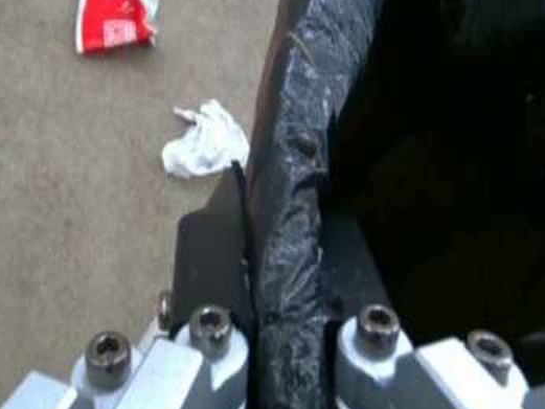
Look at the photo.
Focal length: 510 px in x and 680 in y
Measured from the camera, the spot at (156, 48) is 64.4 centimetres away.
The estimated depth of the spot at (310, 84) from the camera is 12.1 centimetres.
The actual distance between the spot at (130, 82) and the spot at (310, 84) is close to 51.6 centimetres.
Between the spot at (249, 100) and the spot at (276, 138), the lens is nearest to the spot at (276, 138).
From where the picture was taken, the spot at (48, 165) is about 49.4 centimetres away.
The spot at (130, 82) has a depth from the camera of 59.6 centimetres.
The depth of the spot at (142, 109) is 58.6 centimetres.
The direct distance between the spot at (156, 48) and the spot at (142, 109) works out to 8.9 centimetres.
